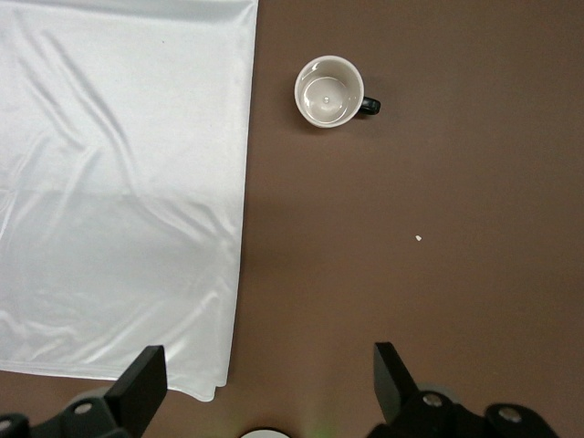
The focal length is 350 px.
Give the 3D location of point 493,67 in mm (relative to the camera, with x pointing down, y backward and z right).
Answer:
(-239, -544, 310)

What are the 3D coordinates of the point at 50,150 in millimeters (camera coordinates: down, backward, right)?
(-121, -600, -418)

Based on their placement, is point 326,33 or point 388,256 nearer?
point 326,33

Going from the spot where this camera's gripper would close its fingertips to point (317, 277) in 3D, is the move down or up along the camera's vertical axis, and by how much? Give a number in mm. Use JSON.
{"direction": "down", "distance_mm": 42}

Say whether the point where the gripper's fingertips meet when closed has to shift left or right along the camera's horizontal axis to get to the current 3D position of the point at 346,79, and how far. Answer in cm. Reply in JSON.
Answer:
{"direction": "right", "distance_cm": 8.9}

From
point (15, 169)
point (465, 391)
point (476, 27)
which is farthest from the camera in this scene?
point (465, 391)

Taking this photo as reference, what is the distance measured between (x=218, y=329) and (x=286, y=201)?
0.271 m

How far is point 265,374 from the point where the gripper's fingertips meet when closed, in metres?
0.554

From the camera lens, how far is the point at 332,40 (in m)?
0.551

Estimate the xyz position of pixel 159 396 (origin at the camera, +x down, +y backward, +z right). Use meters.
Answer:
(0.071, -0.142, -0.055)

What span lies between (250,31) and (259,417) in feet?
2.277

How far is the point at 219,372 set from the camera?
66.5cm

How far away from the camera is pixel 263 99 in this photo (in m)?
0.573

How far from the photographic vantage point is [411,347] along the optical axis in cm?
64.1

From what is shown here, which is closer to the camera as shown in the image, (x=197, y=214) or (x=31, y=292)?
(x=197, y=214)

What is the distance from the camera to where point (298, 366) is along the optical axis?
0.659m

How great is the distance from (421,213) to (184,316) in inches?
18.07

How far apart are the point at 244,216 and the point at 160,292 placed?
8.37 inches

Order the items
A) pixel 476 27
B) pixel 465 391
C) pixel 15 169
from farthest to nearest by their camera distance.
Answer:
pixel 465 391
pixel 15 169
pixel 476 27

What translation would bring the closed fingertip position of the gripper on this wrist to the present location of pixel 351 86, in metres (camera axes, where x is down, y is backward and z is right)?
(-0.260, -0.360, 0.096)

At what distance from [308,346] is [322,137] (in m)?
0.376

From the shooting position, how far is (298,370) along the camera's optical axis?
2.168 feet

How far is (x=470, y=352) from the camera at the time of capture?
63.6cm

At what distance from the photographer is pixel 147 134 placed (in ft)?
1.933

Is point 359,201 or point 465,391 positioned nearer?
point 359,201

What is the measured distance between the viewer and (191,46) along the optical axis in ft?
1.838

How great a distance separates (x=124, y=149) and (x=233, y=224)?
0.224m
